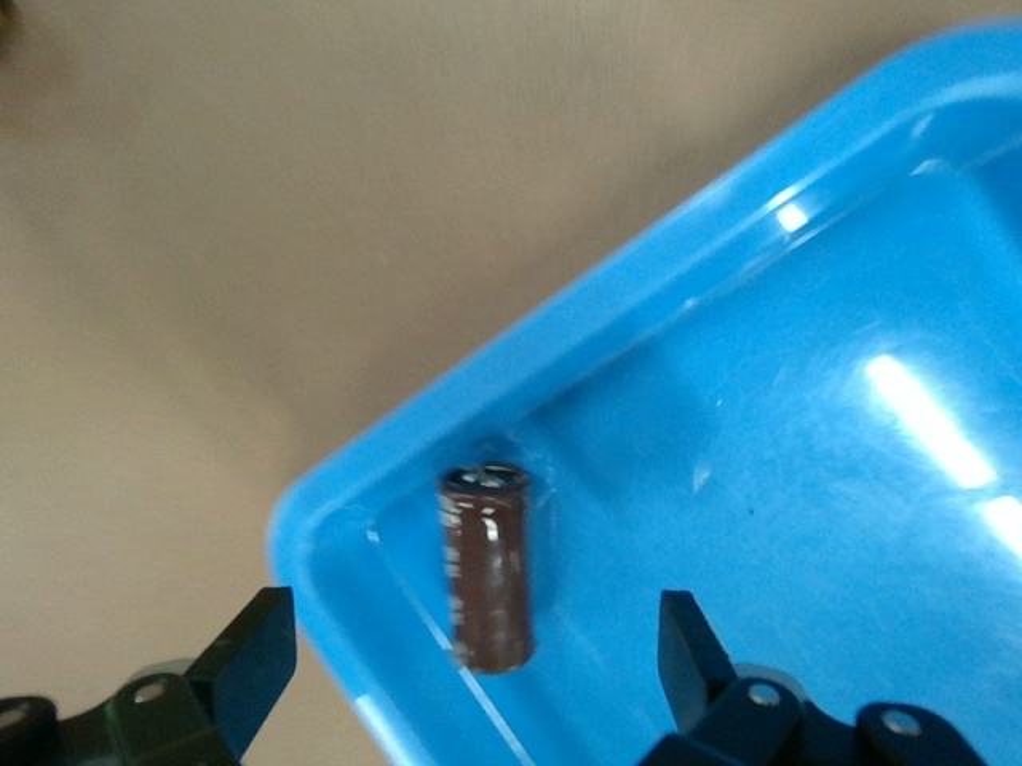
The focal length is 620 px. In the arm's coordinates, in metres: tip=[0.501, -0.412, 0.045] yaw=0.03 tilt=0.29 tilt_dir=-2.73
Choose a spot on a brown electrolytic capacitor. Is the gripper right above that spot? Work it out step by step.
Brown electrolytic capacitor: at (487, 567)
Going straight down, the gripper lands at: (500, 585)
Offset right in the image ≈ -0.004 m
Offset up in the image ≈ 0.005 m
Image right, in the arm's axes = (cos(yaw), sin(yaw)) = (cos(0.03), sin(0.03)) = (1.000, 0.030)
Image up, in the arm's axes = (-sin(yaw), cos(yaw)) = (-0.030, 1.000)
Move = offset right × image right + offset up × image up = -0.004 × (1.000, 0.030) + 0.005 × (-0.030, 1.000) = (-0.004, 0.005) m
Goal = tip + move = (0.501, -0.412) + (-0.004, 0.005) = (0.497, -0.407) m
Length of the move = √((-0.004)² + 0.005²) = 0.006 m
Lined up (within 0.02 m)? 0.006 < 0.02, so yes
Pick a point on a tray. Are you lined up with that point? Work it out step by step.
Tray: at (767, 414)
Going straight down, the gripper lands at: (500, 585)
Offset right in the image ≈ 0.074 m
Offset up in the image ≈ 0.049 m
Image right, in the arm's axes = (cos(yaw), sin(yaw)) = (cos(0.03), sin(0.03)) = (1.000, 0.030)
Image up, in the arm's axes = (-sin(yaw), cos(yaw)) = (-0.030, 1.000)
Move = offset right × image right + offset up × image up = 0.074 × (1.000, 0.030) + 0.049 × (-0.030, 1.000) = (0.073, 0.051) m
Goal = tip + move = (0.501, -0.412) + (0.073, 0.051) = (0.574, -0.361) m
Length of the move = √(0.073² + 0.051²) = 0.089 m
Lined up (within 0.02 m)? 0.089 ≥ 0.02, so no
